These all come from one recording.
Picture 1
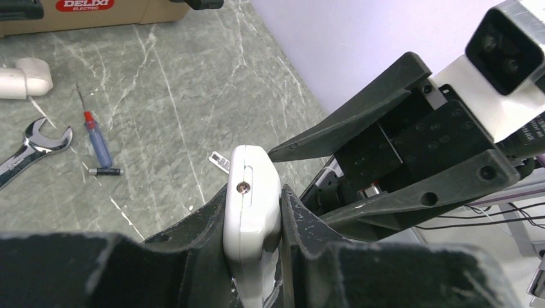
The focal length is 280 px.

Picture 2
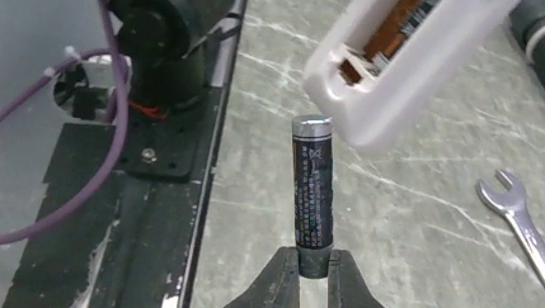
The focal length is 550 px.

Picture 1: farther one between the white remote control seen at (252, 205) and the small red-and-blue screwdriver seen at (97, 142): small red-and-blue screwdriver
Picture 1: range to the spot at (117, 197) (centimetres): 38
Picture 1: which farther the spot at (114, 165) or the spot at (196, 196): spot at (196, 196)
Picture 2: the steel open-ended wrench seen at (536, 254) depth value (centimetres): 45
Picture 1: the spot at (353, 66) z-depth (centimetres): 75
